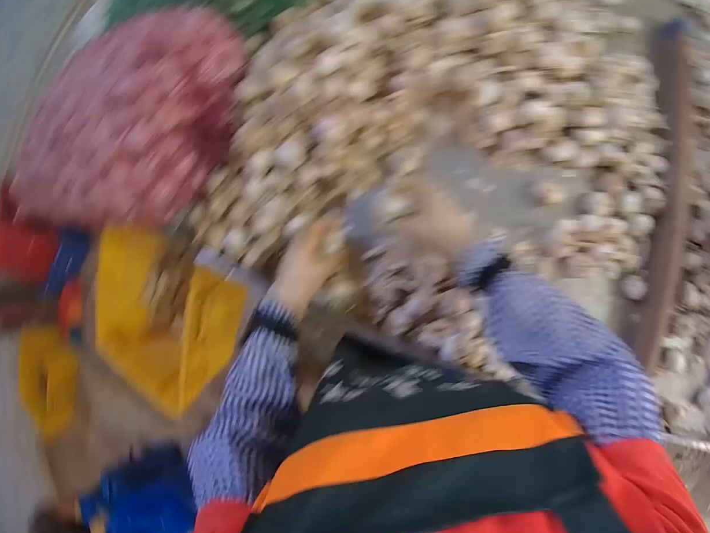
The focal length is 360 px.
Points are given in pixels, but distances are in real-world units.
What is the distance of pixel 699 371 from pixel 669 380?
102 millimetres

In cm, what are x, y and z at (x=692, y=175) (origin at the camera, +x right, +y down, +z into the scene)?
(62.0, -18.9, 43.2)

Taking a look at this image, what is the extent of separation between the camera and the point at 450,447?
0.218 metres

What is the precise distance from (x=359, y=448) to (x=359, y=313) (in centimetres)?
38.3

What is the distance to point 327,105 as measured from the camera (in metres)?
0.519

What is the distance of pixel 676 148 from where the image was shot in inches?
17.16

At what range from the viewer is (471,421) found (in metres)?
0.239

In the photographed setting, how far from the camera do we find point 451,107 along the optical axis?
535 millimetres

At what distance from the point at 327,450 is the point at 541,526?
0.517 feet

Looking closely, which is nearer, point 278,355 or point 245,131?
point 278,355

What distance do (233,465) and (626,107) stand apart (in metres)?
0.795

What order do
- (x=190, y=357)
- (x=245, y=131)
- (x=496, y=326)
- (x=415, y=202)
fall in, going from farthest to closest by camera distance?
(x=190, y=357) → (x=245, y=131) → (x=415, y=202) → (x=496, y=326)

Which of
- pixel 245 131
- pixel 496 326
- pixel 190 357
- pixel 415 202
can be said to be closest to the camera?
pixel 496 326

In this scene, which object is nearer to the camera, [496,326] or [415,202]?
[496,326]

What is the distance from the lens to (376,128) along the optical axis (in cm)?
56.7

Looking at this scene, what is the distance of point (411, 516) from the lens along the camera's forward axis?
18.2 centimetres

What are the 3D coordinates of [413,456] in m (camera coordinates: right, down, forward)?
(0.033, 0.130, 0.219)

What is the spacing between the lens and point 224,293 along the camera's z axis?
3.091 ft

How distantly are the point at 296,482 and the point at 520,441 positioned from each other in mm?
166

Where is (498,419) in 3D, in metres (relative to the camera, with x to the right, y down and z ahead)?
(0.102, 0.117, 0.234)

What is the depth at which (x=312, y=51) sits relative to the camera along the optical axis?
482 mm

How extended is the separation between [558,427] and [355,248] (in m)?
0.432
